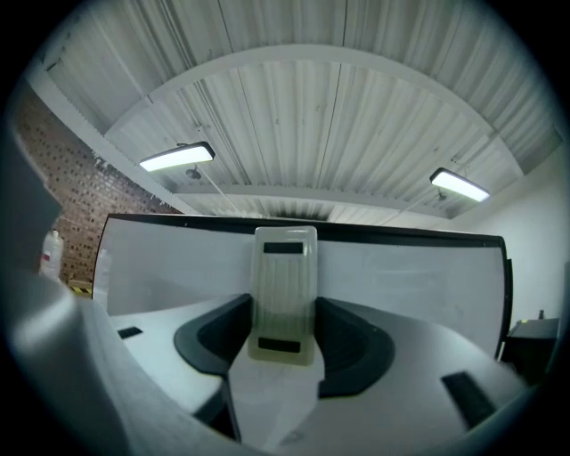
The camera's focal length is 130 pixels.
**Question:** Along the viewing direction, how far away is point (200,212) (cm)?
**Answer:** 342.0

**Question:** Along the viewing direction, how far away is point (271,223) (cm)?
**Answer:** 14.4

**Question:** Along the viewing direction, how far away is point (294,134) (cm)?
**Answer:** 126.2

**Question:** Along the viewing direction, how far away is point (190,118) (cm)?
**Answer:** 107.4

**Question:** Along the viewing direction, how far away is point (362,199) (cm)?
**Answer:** 202.1

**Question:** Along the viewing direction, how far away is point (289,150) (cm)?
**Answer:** 146.9

